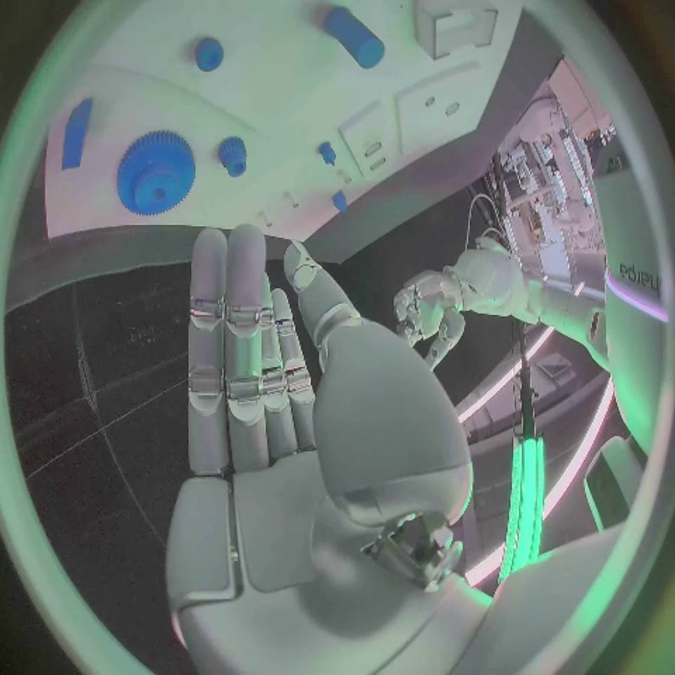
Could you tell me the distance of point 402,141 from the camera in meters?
0.195

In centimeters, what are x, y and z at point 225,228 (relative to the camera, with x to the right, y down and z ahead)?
(-14.0, -11.6, 21.5)

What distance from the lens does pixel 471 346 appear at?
3.704 ft

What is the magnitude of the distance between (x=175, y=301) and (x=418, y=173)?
91.2 centimetres

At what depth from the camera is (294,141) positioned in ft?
0.489

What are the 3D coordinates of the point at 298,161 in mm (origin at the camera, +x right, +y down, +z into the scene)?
(-36, -160, 178)

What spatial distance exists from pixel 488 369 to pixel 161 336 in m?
1.961

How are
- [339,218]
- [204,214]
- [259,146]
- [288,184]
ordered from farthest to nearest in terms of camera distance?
[339,218] > [288,184] > [204,214] > [259,146]

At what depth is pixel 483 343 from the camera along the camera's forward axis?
3.711ft

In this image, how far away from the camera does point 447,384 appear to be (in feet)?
3.764

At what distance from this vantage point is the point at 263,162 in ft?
0.508

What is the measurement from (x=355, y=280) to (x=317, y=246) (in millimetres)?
591

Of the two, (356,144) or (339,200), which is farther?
(339,200)

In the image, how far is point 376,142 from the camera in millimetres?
185

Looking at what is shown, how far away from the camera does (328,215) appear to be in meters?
0.349

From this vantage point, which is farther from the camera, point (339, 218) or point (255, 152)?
point (339, 218)

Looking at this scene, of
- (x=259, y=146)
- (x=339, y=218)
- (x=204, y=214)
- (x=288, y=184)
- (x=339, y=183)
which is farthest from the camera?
(x=339, y=218)

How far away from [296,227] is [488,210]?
786 millimetres

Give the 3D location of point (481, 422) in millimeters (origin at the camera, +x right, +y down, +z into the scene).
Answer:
(2376, 1077, 2315)

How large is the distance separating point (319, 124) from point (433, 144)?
0.217 m

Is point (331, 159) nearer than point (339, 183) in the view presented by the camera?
Yes

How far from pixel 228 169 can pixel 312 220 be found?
0.768 ft

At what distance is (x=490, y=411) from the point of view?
2.302 meters
